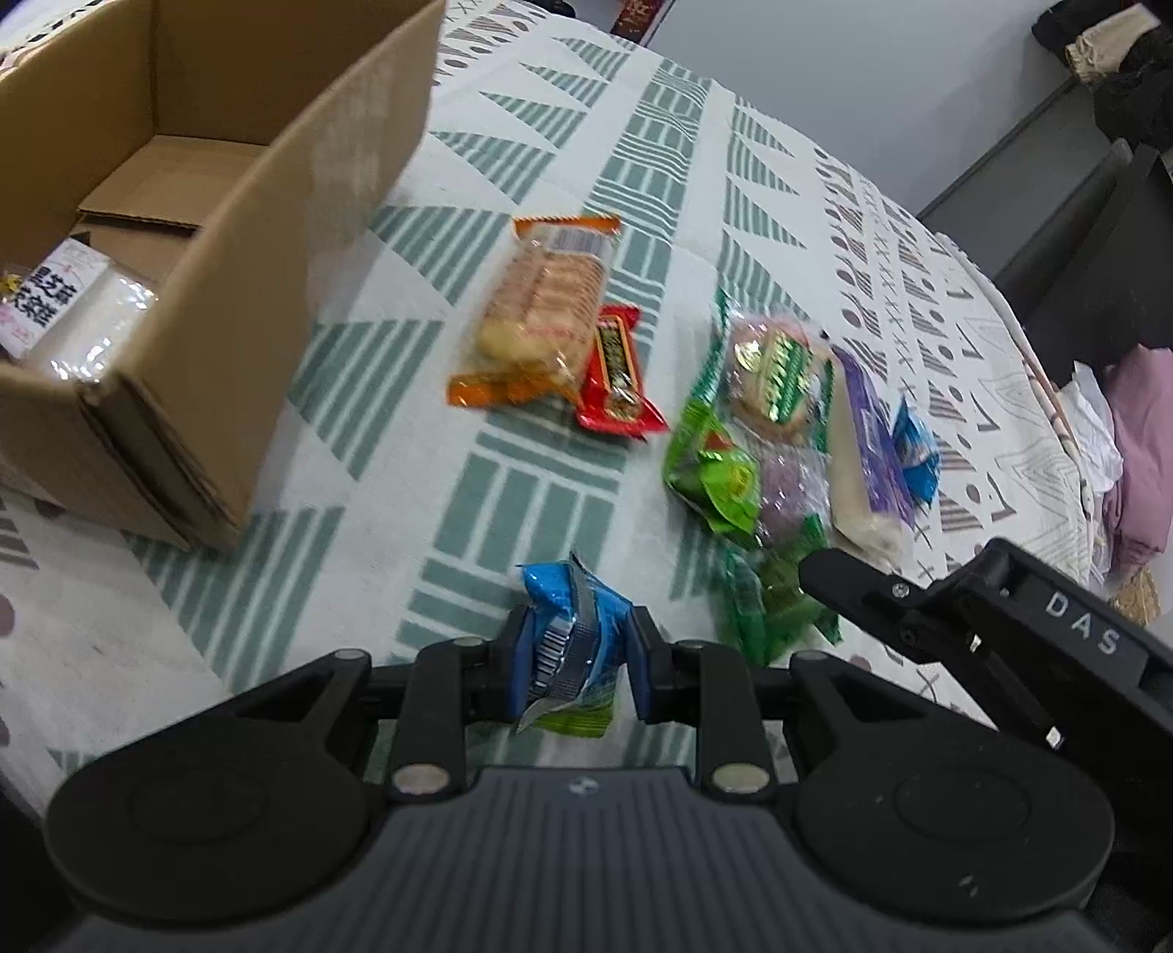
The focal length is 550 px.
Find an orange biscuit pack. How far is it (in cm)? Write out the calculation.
Pixel: (538, 312)
Endpoints: (489, 298), (598, 329)
Apparent span = sqrt((598 - 489)**2 + (329 - 298)**2) = 113 px
Actual span ~ 4.1 cm
Depth = focal length * actual span / apparent span = 550 * 4.1 / 113 = 20.0 cm
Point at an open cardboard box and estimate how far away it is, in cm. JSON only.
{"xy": [220, 242], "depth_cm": 7.1}
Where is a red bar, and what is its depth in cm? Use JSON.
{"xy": [615, 374], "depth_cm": 19.8}
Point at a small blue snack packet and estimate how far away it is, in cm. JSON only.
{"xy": [568, 646], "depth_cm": 13.0}
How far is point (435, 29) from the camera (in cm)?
13.7
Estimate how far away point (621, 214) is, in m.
0.271
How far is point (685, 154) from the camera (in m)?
0.333
